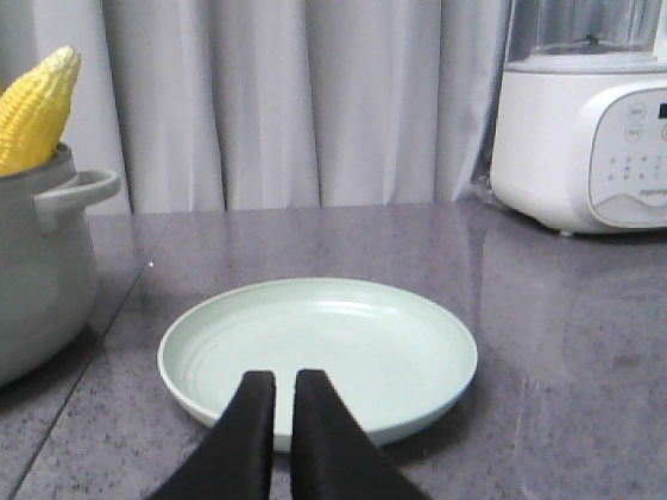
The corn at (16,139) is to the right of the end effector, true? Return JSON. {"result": false}
